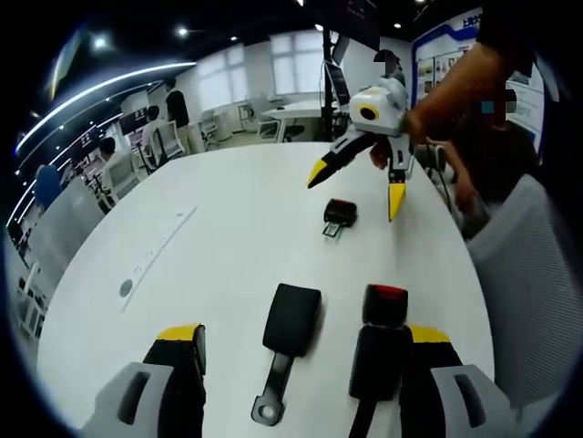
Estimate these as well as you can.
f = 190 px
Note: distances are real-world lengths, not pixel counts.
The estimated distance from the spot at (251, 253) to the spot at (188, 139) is 127.1 inches.
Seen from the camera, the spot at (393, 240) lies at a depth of 11.0 inches.
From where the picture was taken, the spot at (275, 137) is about 77.6 inches away.
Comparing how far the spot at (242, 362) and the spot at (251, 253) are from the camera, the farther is the spot at (251, 253).
